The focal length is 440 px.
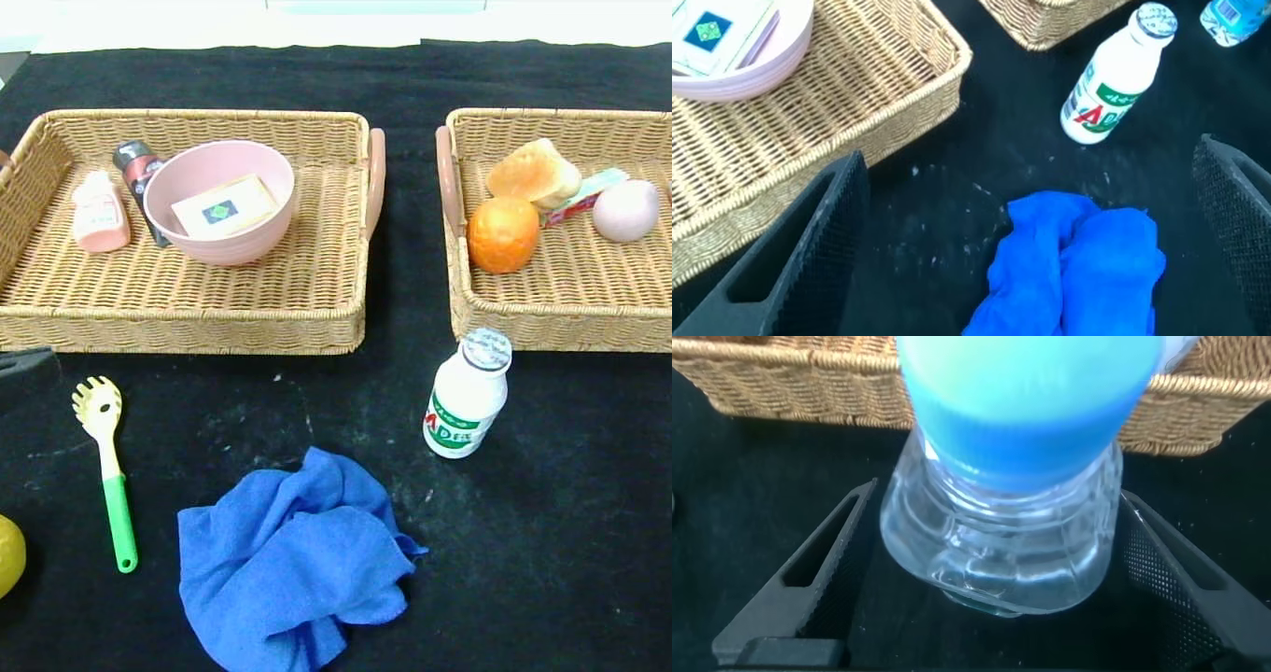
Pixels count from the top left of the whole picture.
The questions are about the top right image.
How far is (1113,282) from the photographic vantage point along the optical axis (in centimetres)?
31.1

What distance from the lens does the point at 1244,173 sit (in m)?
0.104

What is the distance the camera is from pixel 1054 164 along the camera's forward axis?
407 mm

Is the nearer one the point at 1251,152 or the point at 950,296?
the point at 950,296

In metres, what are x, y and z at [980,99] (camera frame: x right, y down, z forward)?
(0.009, -0.065, 0.426)

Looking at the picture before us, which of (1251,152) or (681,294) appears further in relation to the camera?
(1251,152)

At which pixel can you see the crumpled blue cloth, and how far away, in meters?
(1075, 292), 0.309 meters

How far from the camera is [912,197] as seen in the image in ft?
1.221

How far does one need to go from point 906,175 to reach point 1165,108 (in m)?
0.280

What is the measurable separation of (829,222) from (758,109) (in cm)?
32.4

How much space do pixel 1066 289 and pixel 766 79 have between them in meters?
0.268

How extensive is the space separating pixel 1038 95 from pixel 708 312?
394mm

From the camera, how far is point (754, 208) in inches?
11.96

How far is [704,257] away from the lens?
12.22 inches

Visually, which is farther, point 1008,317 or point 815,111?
point 815,111

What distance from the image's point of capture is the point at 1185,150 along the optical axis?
0.436 metres

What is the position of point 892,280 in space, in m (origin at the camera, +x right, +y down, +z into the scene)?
(-0.061, 0.087, 0.340)

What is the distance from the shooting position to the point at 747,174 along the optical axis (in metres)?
0.352
